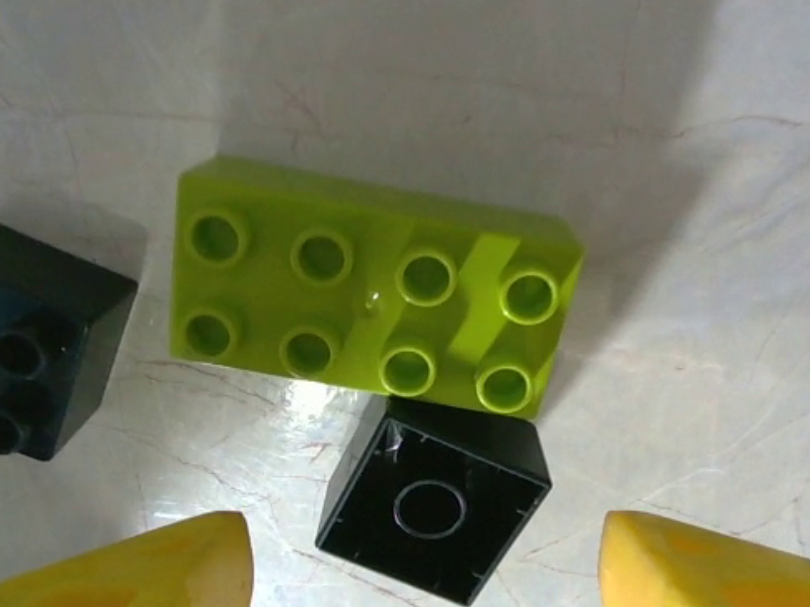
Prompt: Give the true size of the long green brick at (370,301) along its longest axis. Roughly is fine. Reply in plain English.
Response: Approximately 6cm.

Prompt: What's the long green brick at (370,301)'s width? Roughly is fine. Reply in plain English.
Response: My estimate is 3cm.

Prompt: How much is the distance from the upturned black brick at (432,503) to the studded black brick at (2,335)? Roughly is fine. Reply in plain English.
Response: Best guess: 8cm.

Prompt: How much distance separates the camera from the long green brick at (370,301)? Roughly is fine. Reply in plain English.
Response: 11cm from the camera.

